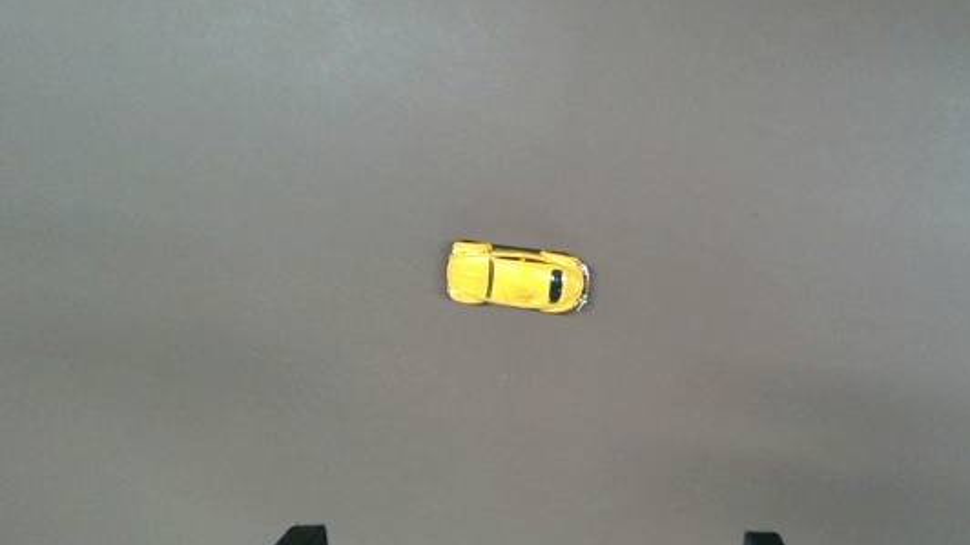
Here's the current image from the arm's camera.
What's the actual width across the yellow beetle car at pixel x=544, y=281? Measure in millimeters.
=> 44 millimeters
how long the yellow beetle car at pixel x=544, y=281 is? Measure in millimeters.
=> 108 millimeters
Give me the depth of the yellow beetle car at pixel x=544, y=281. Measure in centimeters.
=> 52.6 centimeters
